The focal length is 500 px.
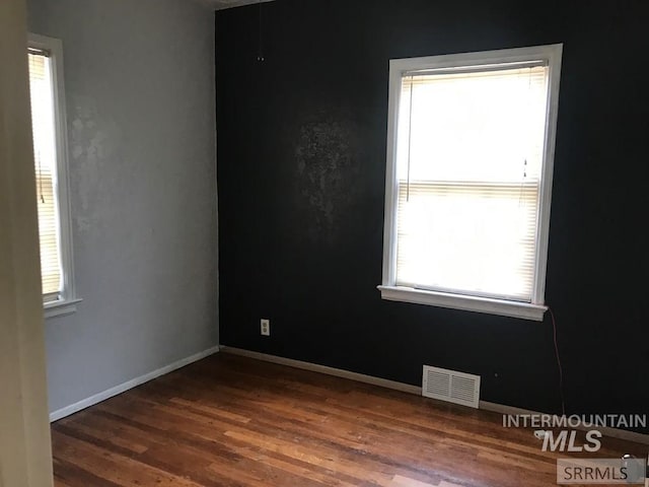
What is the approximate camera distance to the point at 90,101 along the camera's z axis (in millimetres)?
2955

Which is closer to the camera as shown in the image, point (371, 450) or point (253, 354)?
point (371, 450)

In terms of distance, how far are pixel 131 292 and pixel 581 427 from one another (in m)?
2.86

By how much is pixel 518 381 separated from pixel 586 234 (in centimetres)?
95

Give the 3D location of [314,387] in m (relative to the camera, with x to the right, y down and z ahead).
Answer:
(-0.07, 0.97, 3.42)

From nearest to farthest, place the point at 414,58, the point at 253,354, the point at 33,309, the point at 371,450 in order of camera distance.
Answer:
1. the point at 33,309
2. the point at 371,450
3. the point at 414,58
4. the point at 253,354

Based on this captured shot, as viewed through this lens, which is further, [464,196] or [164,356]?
[164,356]

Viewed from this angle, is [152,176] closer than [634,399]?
No

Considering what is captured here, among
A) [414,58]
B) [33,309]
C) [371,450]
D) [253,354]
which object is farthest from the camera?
[253,354]

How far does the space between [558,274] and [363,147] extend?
1418mm

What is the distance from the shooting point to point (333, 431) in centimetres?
283

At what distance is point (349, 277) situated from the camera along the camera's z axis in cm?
351

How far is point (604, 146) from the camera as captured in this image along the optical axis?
105 inches

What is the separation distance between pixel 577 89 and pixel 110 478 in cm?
305

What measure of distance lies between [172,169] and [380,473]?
7.83 ft

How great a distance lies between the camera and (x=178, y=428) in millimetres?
2834

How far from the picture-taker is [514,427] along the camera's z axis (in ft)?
9.52

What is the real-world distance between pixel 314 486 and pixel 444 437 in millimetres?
840

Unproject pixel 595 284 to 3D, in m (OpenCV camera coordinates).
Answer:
(1.48, 0.22, 2.76)

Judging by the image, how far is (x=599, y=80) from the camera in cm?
264

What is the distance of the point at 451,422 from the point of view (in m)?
2.95

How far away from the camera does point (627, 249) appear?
2.66 metres

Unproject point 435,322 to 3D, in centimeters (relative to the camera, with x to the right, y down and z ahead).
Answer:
(71, 50, 324)
